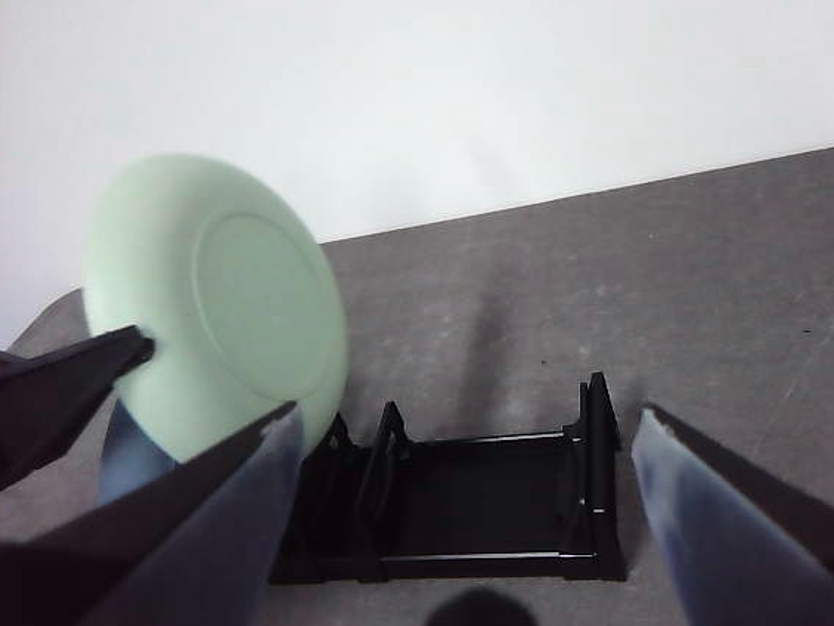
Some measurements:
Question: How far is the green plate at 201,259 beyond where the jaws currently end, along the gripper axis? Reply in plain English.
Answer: Along where the gripper points, the separation between its tips and the green plate at 201,259 is 20.6 centimeters.

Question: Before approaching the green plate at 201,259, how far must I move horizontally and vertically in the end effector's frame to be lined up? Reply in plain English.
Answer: The sideways and vertical offset from the gripper's axis to the green plate at 201,259 is 13.6 centimeters to the left and 3.5 centimeters down.

